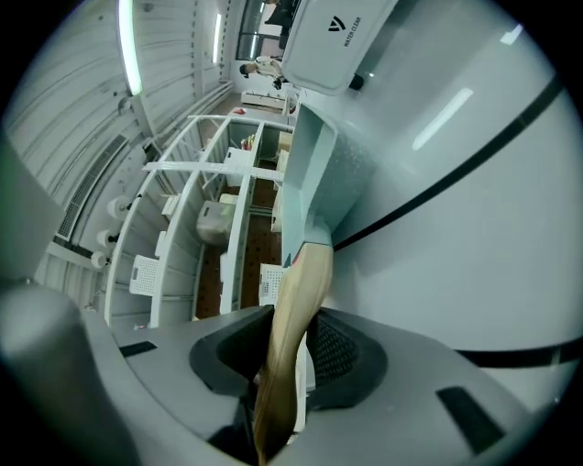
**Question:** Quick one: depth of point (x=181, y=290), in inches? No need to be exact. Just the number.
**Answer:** 33

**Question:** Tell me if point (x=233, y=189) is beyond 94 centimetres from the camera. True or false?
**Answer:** True

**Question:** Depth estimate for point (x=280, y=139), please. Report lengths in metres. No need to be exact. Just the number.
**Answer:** 1.33

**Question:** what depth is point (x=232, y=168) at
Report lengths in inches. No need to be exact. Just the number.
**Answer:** 40

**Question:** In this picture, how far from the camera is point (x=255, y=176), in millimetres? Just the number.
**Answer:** 1037

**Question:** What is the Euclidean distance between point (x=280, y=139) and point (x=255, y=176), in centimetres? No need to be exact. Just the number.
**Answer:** 64

